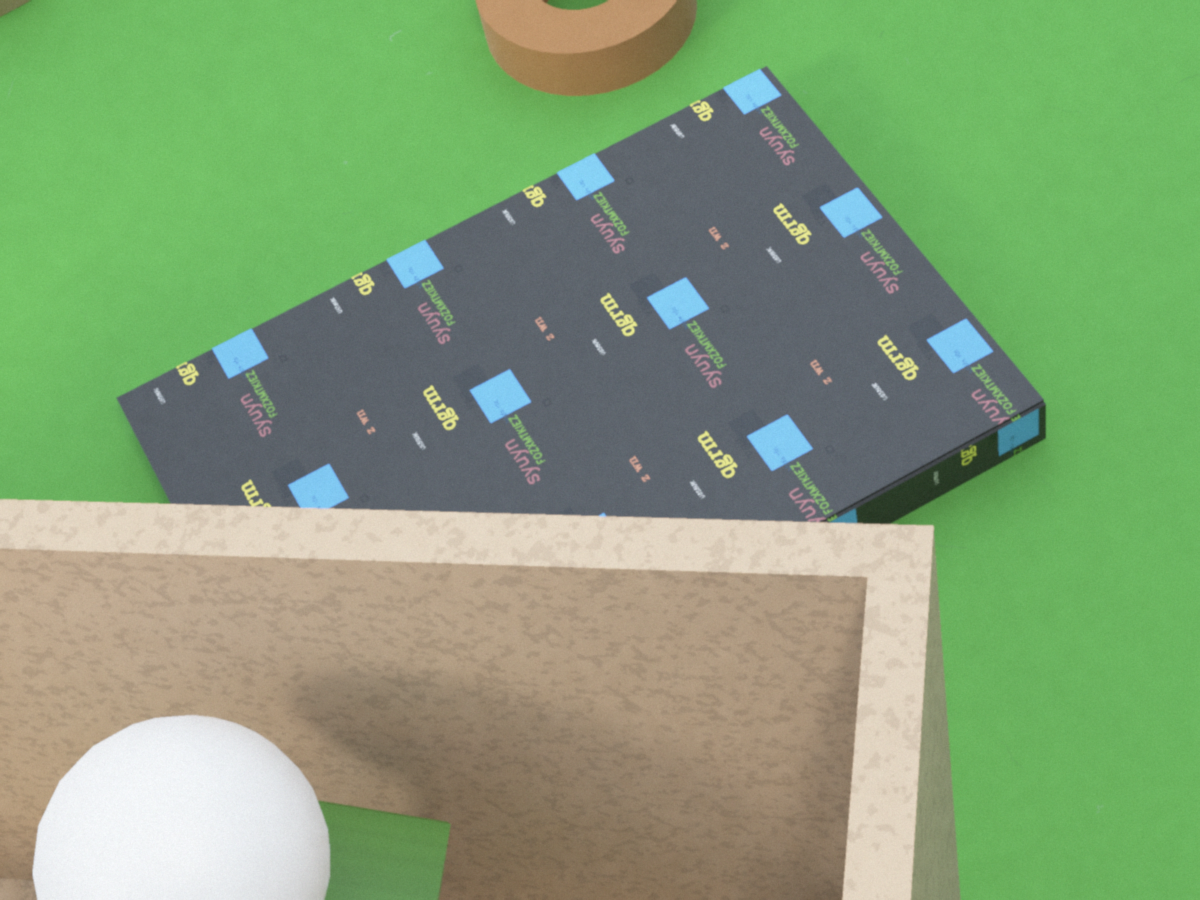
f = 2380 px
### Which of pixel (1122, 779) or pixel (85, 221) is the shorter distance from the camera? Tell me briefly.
Between pixel (1122, 779) and pixel (85, 221), the one that comes first in depth is pixel (1122, 779).

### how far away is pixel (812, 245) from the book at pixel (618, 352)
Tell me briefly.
distance from the book at pixel (618, 352) to pixel (812, 245) is roughly 6.3 centimetres

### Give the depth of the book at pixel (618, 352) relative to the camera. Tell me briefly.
The book at pixel (618, 352) has a depth from the camera of 65.4 centimetres.

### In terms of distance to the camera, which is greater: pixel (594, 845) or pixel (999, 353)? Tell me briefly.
From the camera's viewpoint, the farther of pixel (594, 845) and pixel (999, 353) is pixel (999, 353).

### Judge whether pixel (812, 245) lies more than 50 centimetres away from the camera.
Yes.

